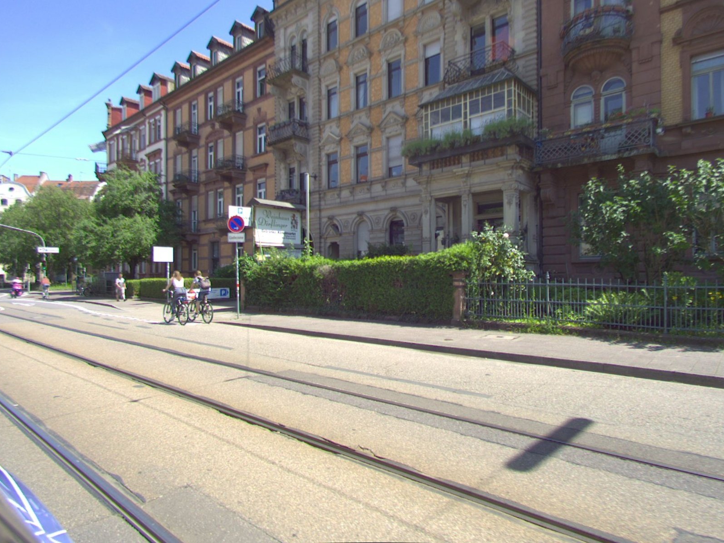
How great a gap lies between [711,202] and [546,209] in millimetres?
7720

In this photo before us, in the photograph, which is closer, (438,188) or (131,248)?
(438,188)

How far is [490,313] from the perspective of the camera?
40.8ft

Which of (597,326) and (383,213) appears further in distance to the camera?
(383,213)

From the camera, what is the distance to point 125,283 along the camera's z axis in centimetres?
3037

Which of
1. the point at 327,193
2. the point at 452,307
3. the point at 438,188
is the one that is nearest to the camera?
the point at 452,307

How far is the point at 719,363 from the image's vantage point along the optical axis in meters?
6.72

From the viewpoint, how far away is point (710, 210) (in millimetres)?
9561

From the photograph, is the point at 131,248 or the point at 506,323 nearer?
the point at 506,323

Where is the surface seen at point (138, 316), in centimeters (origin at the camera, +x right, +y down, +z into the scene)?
(-818, 163, 1688)

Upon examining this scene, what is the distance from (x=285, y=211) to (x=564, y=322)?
45.2ft

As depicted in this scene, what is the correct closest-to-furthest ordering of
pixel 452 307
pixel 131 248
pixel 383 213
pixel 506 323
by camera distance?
pixel 506 323, pixel 452 307, pixel 383 213, pixel 131 248

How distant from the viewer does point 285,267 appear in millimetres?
17267

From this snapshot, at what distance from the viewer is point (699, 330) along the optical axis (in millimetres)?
8704

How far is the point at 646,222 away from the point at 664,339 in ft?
13.7

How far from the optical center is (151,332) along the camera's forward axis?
1199 cm

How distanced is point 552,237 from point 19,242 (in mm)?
61618

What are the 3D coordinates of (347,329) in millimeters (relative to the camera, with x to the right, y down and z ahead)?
(-377, 1462, 11730)

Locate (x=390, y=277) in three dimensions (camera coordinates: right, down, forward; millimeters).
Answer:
(880, 176, 13877)

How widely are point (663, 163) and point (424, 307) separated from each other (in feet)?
29.3

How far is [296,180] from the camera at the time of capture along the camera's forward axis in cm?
2636

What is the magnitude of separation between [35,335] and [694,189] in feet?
51.6

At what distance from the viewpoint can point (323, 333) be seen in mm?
12044
